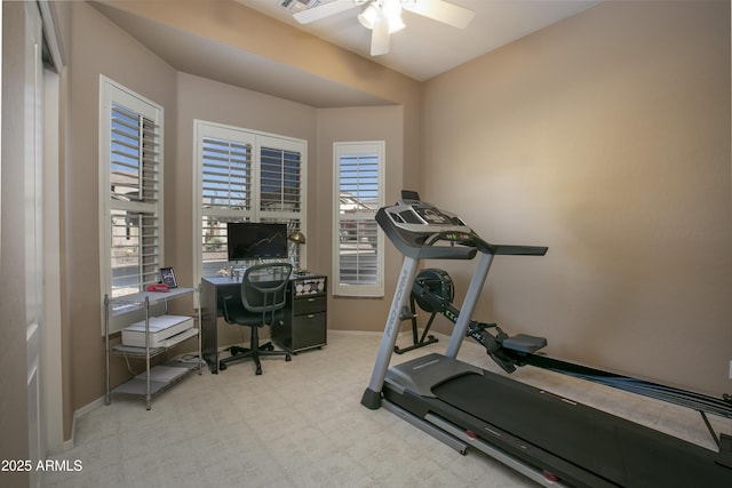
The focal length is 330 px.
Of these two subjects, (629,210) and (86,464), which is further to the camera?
(629,210)

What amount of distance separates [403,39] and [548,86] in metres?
1.51

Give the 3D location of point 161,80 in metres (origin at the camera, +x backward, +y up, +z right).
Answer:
(-3.13, 1.53, -1.91)

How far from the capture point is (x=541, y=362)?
267cm

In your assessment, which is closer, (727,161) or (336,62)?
(727,161)

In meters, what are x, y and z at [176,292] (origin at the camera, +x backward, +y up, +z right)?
(-2.79, -0.40, -1.58)

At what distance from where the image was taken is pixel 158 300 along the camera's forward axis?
2.58 metres

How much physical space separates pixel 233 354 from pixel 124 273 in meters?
1.30

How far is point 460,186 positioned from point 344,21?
2.12 metres

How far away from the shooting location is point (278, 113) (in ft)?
13.1

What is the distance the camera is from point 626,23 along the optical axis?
2.76 metres

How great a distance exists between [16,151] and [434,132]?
3.99 metres

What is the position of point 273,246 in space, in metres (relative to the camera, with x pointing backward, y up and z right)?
(-3.71, -0.03, -1.02)

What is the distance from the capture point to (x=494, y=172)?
3674 millimetres

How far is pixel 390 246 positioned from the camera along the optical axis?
13.8 feet

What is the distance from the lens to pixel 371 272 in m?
4.23

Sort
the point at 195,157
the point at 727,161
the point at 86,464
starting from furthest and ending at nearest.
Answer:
the point at 195,157 → the point at 727,161 → the point at 86,464

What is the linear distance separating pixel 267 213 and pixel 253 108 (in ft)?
3.94

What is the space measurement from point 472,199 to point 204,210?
297 centimetres

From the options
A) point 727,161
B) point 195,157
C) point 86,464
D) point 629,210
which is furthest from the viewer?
point 195,157

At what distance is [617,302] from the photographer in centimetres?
282

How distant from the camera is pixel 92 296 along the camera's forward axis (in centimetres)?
240
